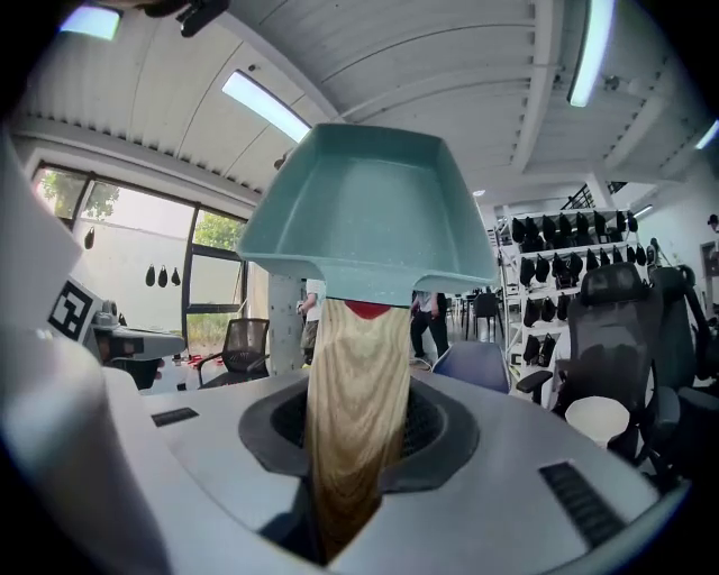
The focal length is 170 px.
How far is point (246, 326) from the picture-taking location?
146.5 cm

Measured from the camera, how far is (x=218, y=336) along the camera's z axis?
2023 millimetres

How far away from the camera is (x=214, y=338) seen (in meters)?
1.955

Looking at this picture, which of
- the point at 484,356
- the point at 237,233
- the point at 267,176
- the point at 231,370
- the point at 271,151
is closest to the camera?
the point at 484,356

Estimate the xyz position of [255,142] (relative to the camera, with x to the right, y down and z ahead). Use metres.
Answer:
(-1.186, -1.582, 1.390)

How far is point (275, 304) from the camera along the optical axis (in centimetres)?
213.5

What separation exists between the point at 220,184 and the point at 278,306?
1910 mm

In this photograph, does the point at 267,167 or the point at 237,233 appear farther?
the point at 237,233

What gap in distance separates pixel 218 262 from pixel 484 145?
13.191 feet

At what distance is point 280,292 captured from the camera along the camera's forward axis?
2212 mm

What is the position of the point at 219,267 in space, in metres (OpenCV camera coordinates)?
(-2.167, -0.238, 2.155)

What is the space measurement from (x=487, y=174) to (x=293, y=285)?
11.214 ft

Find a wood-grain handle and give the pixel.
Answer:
(354,416)

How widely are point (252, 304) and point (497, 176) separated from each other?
425.5cm

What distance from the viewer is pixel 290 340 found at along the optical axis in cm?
226.5

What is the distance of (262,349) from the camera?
1355mm

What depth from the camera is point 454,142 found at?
1.540 m
